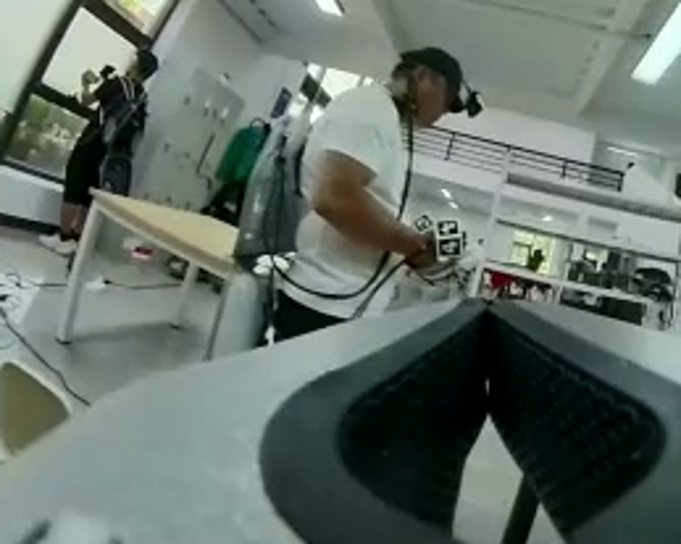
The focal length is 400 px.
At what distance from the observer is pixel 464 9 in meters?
2.427

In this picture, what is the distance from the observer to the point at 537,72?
2937 mm

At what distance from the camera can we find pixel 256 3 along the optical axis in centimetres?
378.1

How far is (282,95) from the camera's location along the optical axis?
487.2 cm

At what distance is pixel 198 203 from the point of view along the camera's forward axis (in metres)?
4.156

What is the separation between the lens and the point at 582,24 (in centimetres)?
192.3

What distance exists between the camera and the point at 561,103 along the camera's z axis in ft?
10.534

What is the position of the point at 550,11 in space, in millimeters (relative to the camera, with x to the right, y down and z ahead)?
(1380, -1720, 2019)

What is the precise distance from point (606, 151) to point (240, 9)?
5.568m

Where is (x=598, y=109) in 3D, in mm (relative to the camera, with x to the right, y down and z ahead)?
(2456, -1444, 3054)

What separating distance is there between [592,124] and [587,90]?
0.549m

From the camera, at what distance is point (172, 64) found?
340.5 cm

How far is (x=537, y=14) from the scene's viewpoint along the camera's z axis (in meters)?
2.068

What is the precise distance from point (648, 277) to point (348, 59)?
3678 millimetres

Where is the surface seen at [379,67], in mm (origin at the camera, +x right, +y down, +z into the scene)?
(320, -2078, 3763)

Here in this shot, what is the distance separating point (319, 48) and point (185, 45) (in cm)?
143.6
